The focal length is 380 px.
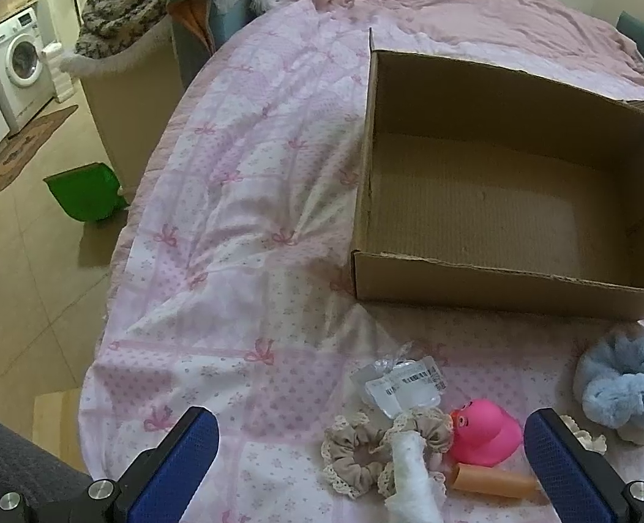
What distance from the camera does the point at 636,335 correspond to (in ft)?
0.806

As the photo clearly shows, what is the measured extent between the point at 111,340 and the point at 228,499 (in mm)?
166

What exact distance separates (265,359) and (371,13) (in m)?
0.957

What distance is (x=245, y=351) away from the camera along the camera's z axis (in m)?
0.263

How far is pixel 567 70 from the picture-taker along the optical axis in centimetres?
75.5

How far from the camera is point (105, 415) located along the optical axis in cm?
23.3

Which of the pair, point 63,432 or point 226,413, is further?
point 63,432

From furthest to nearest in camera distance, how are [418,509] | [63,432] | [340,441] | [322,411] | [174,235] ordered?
[63,432]
[174,235]
[322,411]
[340,441]
[418,509]

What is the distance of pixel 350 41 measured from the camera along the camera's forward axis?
0.637 metres

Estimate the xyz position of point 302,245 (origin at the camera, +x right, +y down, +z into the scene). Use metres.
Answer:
(-0.017, -0.014, 0.333)

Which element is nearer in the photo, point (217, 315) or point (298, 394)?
point (298, 394)

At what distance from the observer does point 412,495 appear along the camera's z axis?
16.0cm

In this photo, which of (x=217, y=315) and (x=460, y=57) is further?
(x=460, y=57)

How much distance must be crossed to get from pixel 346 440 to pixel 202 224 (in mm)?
246

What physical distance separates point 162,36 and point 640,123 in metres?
0.772

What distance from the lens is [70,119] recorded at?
5.914 ft

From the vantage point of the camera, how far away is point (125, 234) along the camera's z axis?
34.1 centimetres

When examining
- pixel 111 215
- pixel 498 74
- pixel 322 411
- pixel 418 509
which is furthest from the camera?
pixel 111 215

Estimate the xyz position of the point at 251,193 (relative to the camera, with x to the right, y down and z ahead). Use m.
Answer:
(-0.070, -0.067, 0.364)

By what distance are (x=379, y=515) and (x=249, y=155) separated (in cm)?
36.0

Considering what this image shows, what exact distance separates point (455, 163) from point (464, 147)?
2.5 cm

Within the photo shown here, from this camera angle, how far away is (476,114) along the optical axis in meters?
0.314

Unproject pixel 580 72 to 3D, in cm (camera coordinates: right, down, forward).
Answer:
(67.6, -54.8, 75.8)
